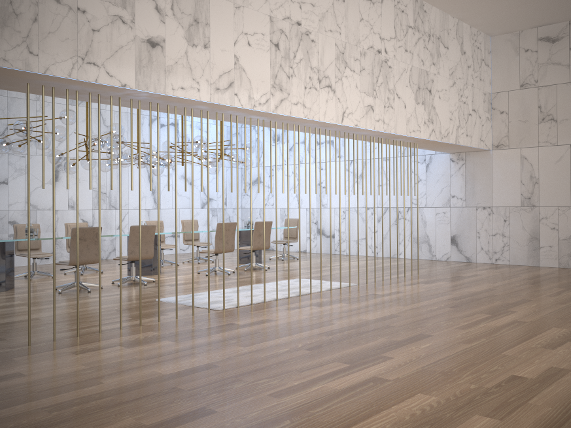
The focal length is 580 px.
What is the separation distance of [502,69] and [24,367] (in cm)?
1116

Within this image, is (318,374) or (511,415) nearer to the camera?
(511,415)

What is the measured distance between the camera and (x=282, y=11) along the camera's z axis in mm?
7621

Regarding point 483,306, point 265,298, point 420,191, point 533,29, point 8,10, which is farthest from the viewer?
point 420,191

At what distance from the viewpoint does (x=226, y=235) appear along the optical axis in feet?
36.3

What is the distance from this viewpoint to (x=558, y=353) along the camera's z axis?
4961 millimetres

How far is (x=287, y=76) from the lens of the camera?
25.2 feet

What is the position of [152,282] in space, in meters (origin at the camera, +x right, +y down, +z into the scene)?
(-2.27, 1.17, 10.01)

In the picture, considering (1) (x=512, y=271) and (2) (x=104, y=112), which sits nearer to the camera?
(1) (x=512, y=271)

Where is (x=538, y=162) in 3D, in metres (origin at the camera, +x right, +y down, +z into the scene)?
(5.27, -1.08, 11.94)

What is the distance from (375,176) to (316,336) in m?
9.44

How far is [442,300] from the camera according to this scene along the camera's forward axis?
777 cm

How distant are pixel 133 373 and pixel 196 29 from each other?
3.91 metres

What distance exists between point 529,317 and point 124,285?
20.6 feet

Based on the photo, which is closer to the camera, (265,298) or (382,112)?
(265,298)

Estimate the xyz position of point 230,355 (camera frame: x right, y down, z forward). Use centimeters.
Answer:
(-47, 122, 504)

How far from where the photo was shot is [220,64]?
6.83 meters

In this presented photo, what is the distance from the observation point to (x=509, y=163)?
12.4 m

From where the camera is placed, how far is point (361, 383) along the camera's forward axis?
4.18 meters

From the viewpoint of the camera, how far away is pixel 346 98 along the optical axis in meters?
8.66

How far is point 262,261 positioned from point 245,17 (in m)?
7.43

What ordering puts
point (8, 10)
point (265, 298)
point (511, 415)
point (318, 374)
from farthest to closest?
point (265, 298), point (8, 10), point (318, 374), point (511, 415)

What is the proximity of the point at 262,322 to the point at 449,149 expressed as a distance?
7.63 m
